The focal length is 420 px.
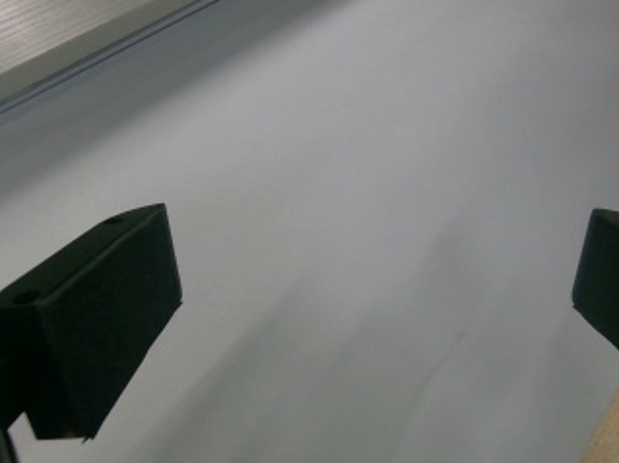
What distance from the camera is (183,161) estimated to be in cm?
16.9

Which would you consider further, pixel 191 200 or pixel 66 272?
pixel 191 200

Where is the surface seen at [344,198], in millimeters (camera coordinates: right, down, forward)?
(13, -12, 157)

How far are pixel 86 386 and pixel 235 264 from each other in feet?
0.26

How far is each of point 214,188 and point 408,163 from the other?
76mm

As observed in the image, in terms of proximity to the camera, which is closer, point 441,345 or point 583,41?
point 441,345

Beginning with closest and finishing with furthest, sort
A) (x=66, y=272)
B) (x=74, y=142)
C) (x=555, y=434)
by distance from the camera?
(x=66, y=272)
(x=555, y=434)
(x=74, y=142)

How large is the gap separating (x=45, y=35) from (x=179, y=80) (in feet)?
0.18

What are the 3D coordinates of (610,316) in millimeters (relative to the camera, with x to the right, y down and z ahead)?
(60, 17, 79)

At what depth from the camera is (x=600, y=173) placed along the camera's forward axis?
0.16 m

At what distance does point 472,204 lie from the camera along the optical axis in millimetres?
154

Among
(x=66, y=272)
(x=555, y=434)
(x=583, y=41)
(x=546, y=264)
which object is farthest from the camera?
(x=583, y=41)

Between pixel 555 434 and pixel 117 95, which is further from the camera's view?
pixel 117 95

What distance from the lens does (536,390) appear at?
0.12 metres

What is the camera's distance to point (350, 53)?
0.20 m

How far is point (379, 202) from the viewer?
15.6 centimetres

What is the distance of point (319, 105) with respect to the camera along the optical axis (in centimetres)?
18.4

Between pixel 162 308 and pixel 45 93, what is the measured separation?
15.0 cm

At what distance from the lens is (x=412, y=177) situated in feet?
0.53

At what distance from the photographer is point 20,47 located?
183mm

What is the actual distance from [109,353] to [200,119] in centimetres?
12.8

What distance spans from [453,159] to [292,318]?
91mm

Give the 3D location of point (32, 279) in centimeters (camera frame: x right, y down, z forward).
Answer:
(-4.2, 0.7, 6.8)
